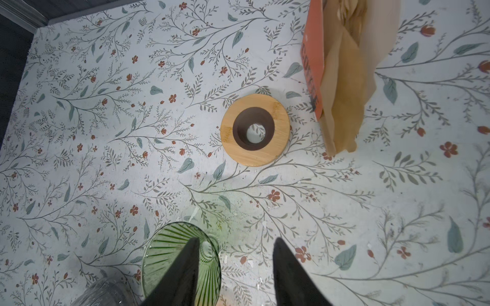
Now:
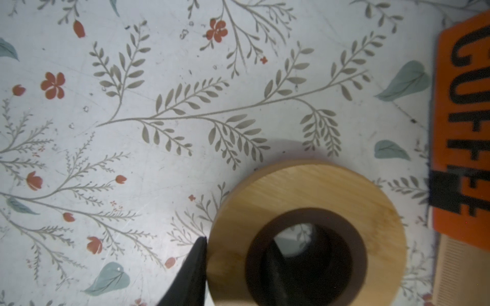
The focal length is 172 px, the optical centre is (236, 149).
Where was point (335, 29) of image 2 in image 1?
[263, 60]
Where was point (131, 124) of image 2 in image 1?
[196, 105]
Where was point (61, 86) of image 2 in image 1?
[175, 98]
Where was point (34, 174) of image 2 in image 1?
[164, 128]
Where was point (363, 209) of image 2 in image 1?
[268, 105]
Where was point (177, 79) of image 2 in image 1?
[211, 88]
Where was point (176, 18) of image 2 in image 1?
[211, 70]
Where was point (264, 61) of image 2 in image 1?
[240, 75]
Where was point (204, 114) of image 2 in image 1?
[220, 96]
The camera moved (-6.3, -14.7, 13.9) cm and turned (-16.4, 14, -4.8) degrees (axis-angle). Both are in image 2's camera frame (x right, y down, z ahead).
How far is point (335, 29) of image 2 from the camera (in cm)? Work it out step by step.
In image 1: (263, 60)
Lens distortion: small, but non-square pixels can throw off triangulation
Depth by eye ~ 10.2 cm
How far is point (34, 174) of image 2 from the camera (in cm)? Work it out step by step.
In image 1: (164, 128)
Lens distortion: small
Without the rotation = (164, 128) rotated by (16.4, -14, 4.8) degrees = (102, 57)
Parallax in y = 57 - 174 = -117 px
Pixels from centre = 57 - 149 = -92 px
Depth = (focal length * move down - pixels from centre * move ahead) / parallax = (172 * (-14.7) - (-92) * 13.9) / (-117) = (-2528.4 - (-1278.8)) / (-117) = -1249.6 / (-117) = 10.7 cm
